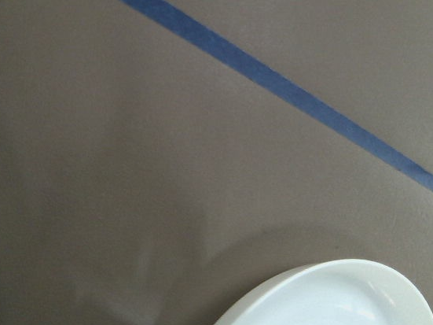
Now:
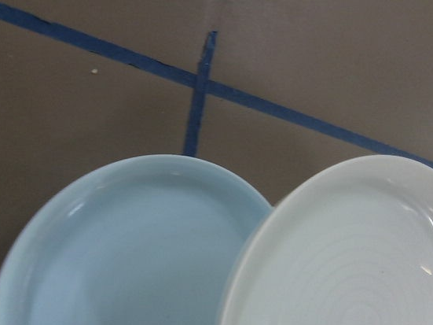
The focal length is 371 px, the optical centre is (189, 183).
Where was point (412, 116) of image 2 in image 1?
[334, 35]
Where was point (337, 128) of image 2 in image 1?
[163, 5]
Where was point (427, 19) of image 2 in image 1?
out of view
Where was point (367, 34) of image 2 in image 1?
out of view
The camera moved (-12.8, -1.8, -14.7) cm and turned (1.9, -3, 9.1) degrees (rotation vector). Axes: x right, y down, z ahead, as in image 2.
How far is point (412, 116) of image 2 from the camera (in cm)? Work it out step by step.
Same point in image 1: (334, 35)
Lens distortion: small
Corrected for the turn = (334, 35) rotated by (-1.9, 3, -9.1) degrees = (330, 24)
Disparity in y = 24 - 116 = -92 px
Pixels from centre = 24 - 183 = -159 px
Depth = (focal length * move down - pixels from centre * move ahead) / disparity = (371 * (-1.8) - (-159) * (-14.7)) / (-92) = (-667.8 - 2337.3) / (-92) = -3005.1 / (-92) = 32.7 cm
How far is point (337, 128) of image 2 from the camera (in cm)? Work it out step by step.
Same point in image 1: (163, 5)
Lens distortion: small
Corrected for the turn = (163, 5) rotated by (-1.9, 3, -9.1) degrees = (156, 25)
Disparity in x = 156 - 337 = -181 px
Pixels from centre = 156 - 189 = -33 px
Depth = (focal length * move right - pixels from centre * move ahead) / disparity = (371 * (-12.8) - (-33) * (-14.7)) / (-181) = (-4748.8 - 485.1) / (-181) = -5233.9 / (-181) = 28.9 cm
